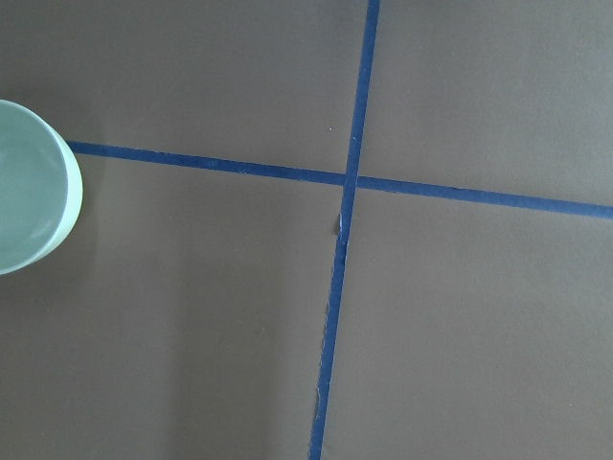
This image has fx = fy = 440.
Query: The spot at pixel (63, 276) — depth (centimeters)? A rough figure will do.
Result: 39cm
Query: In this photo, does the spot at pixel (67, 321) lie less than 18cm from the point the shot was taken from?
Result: No
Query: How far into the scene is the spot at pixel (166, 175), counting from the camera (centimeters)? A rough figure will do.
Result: 39cm
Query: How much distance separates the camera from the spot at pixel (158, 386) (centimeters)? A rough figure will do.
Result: 38cm
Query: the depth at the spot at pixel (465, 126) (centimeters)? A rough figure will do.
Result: 37cm
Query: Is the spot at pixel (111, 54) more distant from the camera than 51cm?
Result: No
